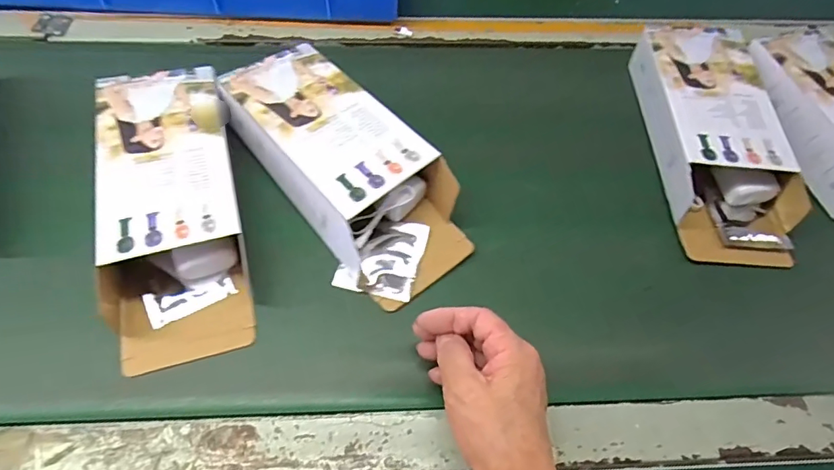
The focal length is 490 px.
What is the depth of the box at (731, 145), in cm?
46.7
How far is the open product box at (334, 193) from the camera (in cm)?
42.3
